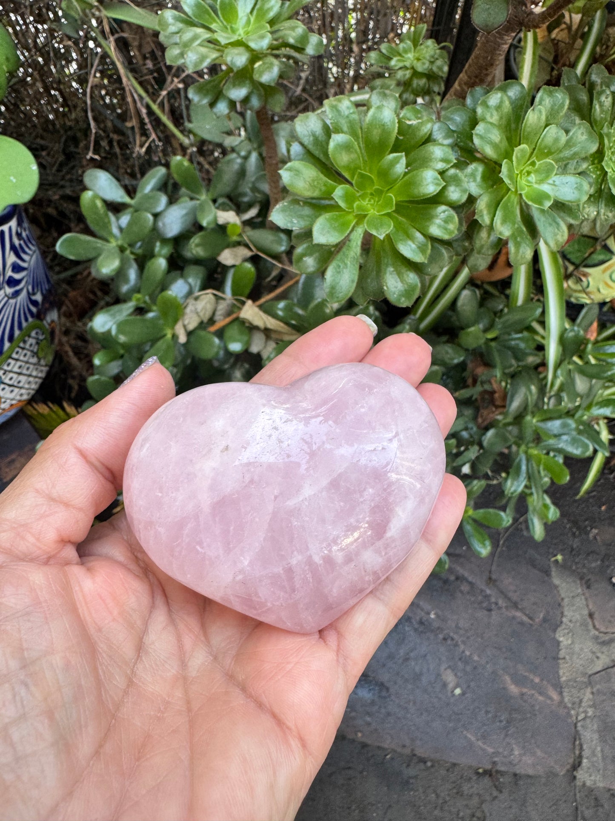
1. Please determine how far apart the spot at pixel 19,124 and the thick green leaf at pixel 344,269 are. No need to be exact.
Somewhere around 12 in.
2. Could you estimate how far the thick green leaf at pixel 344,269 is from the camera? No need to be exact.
It's 19 in away.
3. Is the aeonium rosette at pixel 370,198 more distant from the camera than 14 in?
Yes.
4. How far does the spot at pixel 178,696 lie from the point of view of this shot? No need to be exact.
Looks like 18 in.
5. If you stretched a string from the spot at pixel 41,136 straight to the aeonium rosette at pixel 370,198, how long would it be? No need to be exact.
Close to 12 in.
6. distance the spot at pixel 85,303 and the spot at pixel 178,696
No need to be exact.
Estimated: 15 in.
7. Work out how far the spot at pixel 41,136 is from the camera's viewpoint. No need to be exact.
I'd say 26 in.
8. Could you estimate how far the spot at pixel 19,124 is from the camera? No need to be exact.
The spot at pixel 19,124 sits about 25 in away.
